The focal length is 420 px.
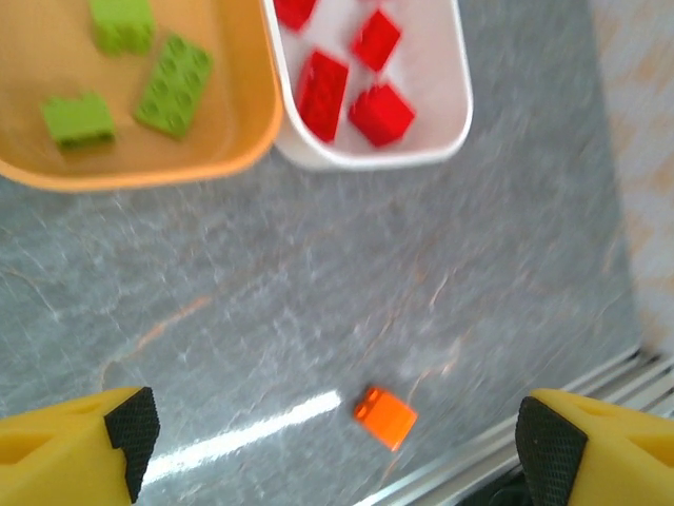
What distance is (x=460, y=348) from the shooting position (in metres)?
0.392

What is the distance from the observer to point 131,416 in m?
0.083

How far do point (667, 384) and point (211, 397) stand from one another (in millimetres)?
598

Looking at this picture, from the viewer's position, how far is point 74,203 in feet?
0.825

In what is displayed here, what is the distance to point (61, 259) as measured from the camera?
24.7cm

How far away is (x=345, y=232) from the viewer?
0.339m

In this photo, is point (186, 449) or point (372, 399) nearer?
point (186, 449)

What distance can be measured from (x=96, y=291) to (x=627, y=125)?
660 mm

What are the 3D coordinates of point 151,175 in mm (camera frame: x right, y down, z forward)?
(-92, -40, 210)

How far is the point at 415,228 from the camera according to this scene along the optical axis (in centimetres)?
37.2

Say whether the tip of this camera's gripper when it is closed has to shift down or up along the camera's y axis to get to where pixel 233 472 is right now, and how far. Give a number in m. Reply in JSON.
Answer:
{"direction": "down", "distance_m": 0.119}

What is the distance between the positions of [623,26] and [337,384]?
59.6 cm

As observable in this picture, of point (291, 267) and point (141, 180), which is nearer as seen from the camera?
point (141, 180)

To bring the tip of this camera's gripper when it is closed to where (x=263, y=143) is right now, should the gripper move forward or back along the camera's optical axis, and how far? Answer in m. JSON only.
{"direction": "forward", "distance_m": 0.145}

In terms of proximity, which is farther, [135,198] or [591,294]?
[591,294]

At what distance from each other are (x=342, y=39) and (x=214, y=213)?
7.09 inches

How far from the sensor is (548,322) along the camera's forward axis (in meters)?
0.453

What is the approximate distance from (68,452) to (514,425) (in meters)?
0.448

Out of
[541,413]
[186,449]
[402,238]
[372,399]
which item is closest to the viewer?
[541,413]

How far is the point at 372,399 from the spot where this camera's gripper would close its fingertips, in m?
0.254

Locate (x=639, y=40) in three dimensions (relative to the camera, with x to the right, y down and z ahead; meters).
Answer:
(0.399, -0.277, 0.533)

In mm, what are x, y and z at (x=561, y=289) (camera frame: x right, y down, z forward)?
(261, 40, 466)

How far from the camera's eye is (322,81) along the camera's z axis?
0.304 meters

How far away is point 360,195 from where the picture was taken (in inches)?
13.67

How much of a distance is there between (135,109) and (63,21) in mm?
62

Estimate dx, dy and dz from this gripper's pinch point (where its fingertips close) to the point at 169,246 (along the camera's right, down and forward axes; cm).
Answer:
(-11.0, -4.0, 18.2)

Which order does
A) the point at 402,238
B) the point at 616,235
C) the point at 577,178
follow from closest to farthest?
the point at 402,238
the point at 577,178
the point at 616,235
